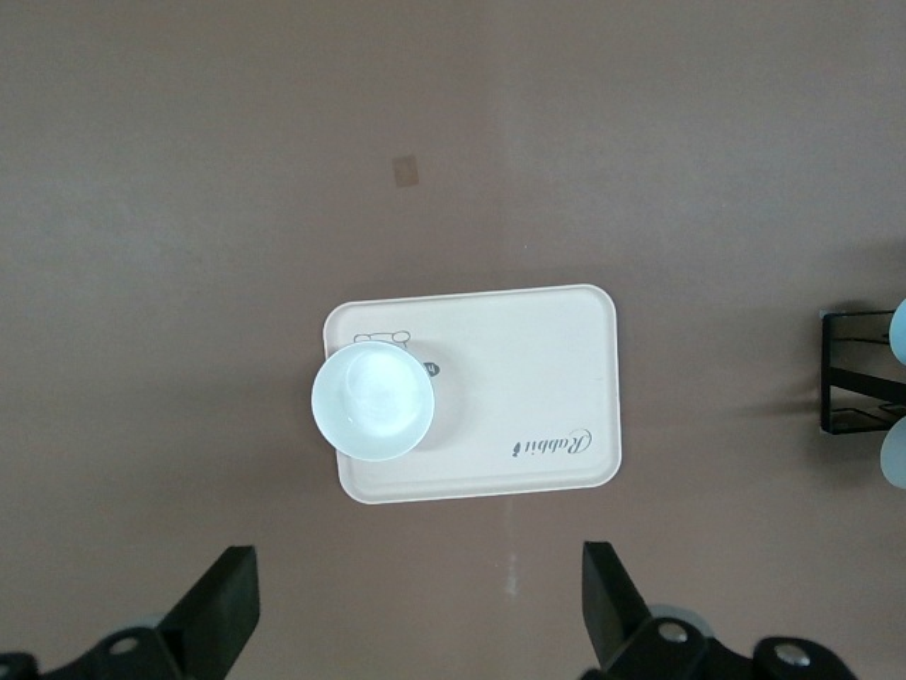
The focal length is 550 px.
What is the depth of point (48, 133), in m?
0.55
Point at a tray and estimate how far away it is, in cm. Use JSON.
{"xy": [538, 384], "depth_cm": 58.6}
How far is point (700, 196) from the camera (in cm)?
56.3
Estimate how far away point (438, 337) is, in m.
0.58
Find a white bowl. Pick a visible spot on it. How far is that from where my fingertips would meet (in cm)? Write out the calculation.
Where the fingertips would meet: pixel (423, 553), depth ≈ 16.4 cm
White bowl: pixel (371, 404), depth ≈ 57.4 cm
Forward = object depth − fingertip depth = 57.4 − 16.4 = 41.0 cm
Right of the fingertips ≈ -7.9 cm
Down from the fingertips ≈ -0.1 cm
Total distance = √(forward² + right² + down²) = √(41.0² + (-7.9)² + (-0.1)²) = 41.8 cm
